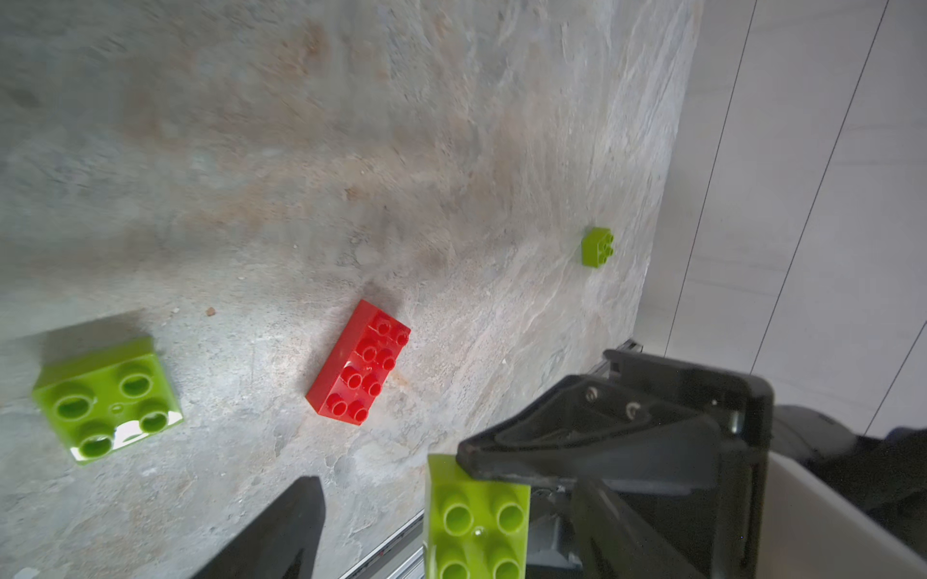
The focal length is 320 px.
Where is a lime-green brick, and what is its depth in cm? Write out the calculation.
Pixel: (476, 520)
Opposite edges: (424, 516), (528, 521)
Apparent span = √((528 - 424)² + (521 - 516)²) = 104 px
True span ≈ 3.3 cm
Distance = focal length · true span / apparent span = 320 · 3.3 / 104 = 10.2 cm
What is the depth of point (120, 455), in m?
0.135
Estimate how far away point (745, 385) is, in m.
0.114
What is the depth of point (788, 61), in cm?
41.6
